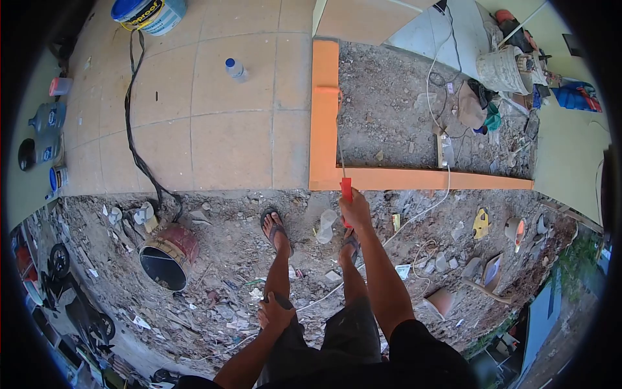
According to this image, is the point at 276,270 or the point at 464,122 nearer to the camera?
the point at 276,270

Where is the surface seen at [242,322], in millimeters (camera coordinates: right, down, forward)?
(-550, 978, 1241)

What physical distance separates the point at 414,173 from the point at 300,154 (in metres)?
0.68

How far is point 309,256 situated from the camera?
111.5 cm

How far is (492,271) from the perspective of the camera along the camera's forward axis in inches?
52.20

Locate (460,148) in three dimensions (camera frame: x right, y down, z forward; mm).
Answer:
(996, -317, 1056)

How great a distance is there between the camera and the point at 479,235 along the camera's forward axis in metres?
1.25

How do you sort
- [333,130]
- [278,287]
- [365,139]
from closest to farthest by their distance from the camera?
[278,287], [333,130], [365,139]

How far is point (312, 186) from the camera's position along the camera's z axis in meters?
0.92

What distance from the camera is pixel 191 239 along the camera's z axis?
92.0 centimetres

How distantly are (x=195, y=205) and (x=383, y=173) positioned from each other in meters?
1.03

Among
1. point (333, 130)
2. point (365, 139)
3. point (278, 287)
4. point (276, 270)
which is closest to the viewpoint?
point (278, 287)

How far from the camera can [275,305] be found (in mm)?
541

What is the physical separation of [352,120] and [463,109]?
83.9 cm

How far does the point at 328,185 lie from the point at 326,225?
20.0 cm

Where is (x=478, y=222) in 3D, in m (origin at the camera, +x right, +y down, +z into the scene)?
(1.396, 0.227, 1.249)

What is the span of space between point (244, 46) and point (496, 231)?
7.954 feet

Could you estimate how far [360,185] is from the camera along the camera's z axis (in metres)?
1.07

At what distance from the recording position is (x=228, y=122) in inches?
31.72

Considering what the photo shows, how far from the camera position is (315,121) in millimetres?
820

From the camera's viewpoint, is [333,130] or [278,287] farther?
[333,130]

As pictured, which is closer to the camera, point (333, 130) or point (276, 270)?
point (276, 270)

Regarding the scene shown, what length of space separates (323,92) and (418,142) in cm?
61.4
